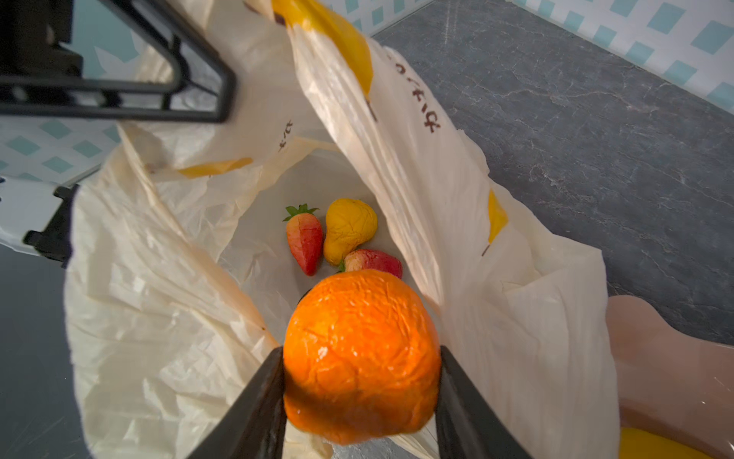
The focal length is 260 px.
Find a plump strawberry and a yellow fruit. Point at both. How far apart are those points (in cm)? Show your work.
Plump strawberry: pixel (304, 231), depth ~ 31.7 cm
Yellow fruit: pixel (350, 215), depth ~ 30.7 cm
Difference across the image ~ 6.0 cm
Depth difference = 31.7 - 30.7 = 1.0 cm
Distance = sqrt(difference across the image**2 + depth difference**2) = sqrt(6.0**2 + 1.0**2) = 6.1 cm
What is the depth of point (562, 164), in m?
0.344
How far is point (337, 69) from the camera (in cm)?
7.7
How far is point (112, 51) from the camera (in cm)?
42.1
